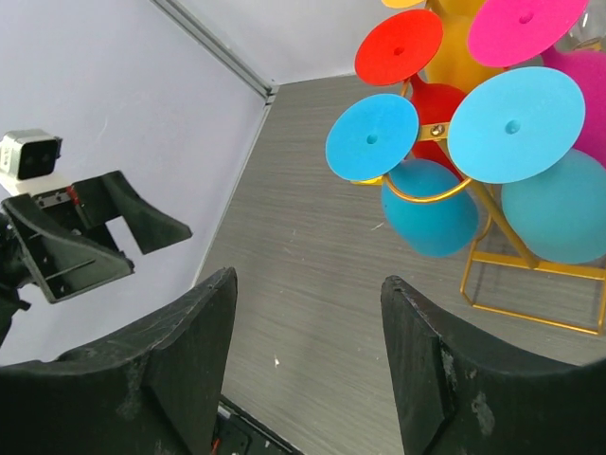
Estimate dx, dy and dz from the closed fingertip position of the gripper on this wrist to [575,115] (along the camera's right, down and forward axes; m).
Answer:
(0.145, -0.078, 0.065)

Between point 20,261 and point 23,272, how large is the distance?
0.049 ft

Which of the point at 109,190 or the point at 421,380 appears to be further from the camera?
the point at 109,190

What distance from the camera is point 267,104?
107.9cm

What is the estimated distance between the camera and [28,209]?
1.187 ft

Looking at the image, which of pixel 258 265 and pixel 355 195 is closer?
pixel 355 195

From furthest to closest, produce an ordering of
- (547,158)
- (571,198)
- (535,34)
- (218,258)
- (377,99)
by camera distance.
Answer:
1. (218,258)
2. (377,99)
3. (571,198)
4. (535,34)
5. (547,158)

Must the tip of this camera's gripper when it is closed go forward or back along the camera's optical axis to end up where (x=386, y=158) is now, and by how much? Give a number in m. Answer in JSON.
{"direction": "forward", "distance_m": 0.145}

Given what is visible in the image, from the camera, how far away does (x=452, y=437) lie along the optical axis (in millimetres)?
71

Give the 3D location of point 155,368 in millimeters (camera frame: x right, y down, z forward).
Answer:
(-26, 25, 72)

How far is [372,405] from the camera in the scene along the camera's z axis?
0.577 m

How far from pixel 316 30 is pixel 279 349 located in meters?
0.620

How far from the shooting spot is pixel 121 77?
2.801 feet

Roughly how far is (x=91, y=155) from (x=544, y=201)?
0.821m

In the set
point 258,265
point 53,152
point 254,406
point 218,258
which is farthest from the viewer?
point 218,258

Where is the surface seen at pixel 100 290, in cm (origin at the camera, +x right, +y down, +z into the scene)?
(-43.1, 13.4, 88.3)

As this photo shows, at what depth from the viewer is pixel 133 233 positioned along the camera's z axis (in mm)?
464

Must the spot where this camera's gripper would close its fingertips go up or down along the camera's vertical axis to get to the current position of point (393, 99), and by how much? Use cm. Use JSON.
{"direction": "up", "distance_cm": 11.4}

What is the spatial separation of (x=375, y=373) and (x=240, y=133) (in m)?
0.729

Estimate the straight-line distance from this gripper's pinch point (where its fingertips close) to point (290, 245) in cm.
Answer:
65.6

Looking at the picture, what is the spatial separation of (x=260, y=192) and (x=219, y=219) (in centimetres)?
14.7

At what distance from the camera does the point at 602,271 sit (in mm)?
450

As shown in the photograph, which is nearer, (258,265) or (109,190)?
(109,190)

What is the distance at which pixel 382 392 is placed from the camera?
576 mm

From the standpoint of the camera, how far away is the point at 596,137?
0.969ft

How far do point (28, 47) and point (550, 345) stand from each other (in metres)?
0.939

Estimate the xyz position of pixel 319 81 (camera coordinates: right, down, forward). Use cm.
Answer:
(3.9, -34.0, 95.0)
